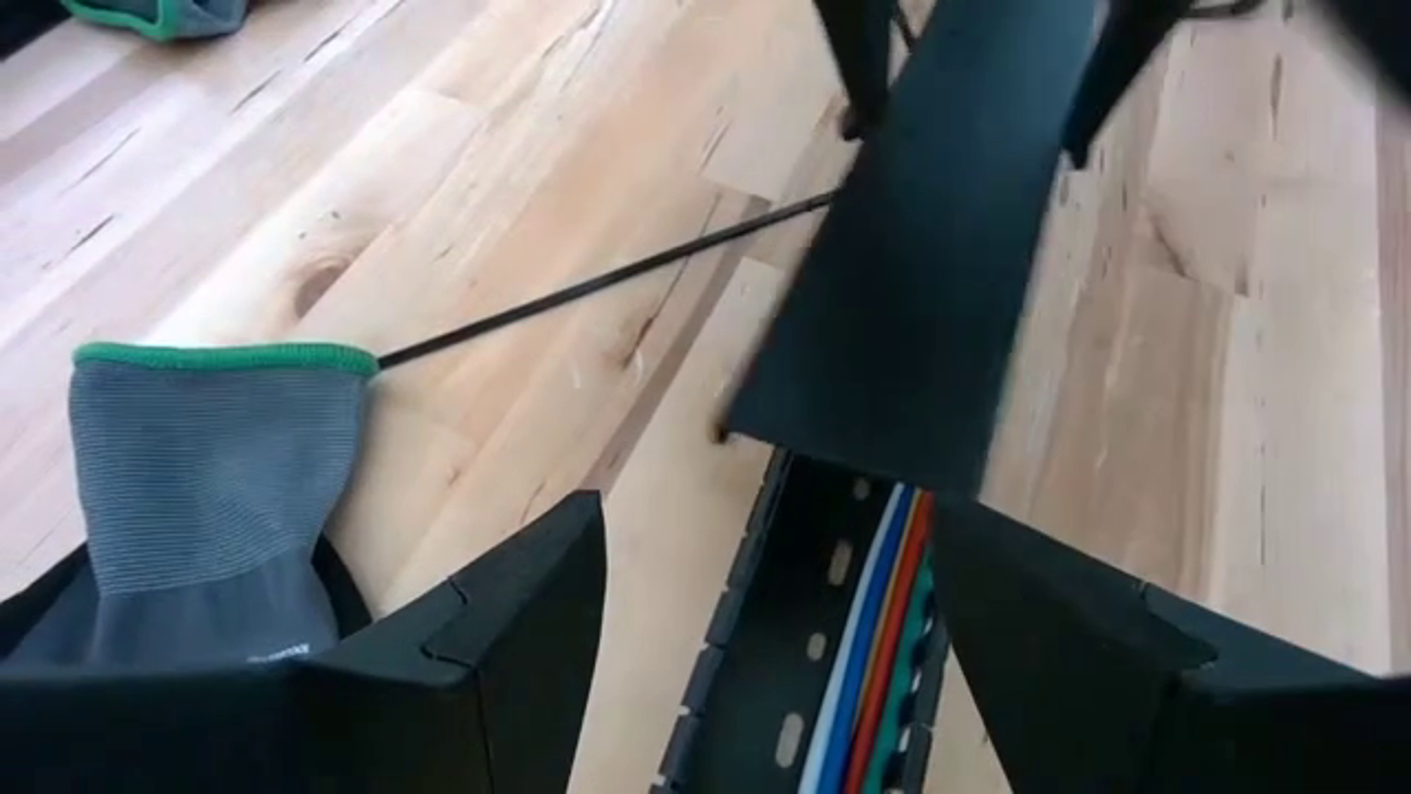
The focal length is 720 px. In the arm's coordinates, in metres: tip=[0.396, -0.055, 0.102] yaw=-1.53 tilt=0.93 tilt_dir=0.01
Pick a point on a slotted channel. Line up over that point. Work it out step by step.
Slotted channel: pixel (761, 695)
Going straight down, the gripper lands at: (732, 675)
Gap right in the image ~ 0.008 m
Gap up in the image ~ -0.005 m
Image right, in the arm's axes = (cos(yaw), sin(yaw)) = (cos(-1.53), sin(-1.53)) = (0.041, -0.999)
Image up, in the arm's axes = (-sin(yaw), cos(yaw)) = (0.999, 0.041)
Move = gap right * image right + gap up * image up = 0.008 * (0.041, -0.999) + (-0.005) * (0.999, 0.041) = (-0.005, -0.008) m
Goal = tip + move = (0.396, -0.055) + (-0.005, -0.008) = (0.391, -0.063) m
Length of the move = sqrt((-0.005)**2 + (-0.008)**2) = 0.009 m
Already lined up (within 0.02 m)? 0.009 < 0.02, so yes
